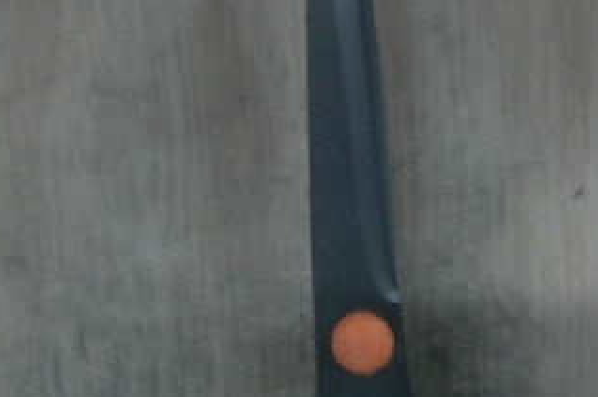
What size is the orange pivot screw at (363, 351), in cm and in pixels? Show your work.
Actual span ≈ 1.1 cm
Edge pixels: (363, 310), (363, 375)
Apparent span = 375 - 310 = 65 px
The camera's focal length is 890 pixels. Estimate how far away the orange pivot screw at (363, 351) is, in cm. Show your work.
Depth = focal length · actual span / apparent span = 890 · 1.1 / 65 = 15.1 cm
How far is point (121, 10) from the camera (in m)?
0.153
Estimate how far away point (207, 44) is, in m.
0.155
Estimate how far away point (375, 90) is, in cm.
14.0
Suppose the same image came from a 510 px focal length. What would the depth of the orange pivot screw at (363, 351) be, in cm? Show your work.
Depth = focal length · actual span / apparent span = 510 · 1.1 / 65 = 8.6 cm
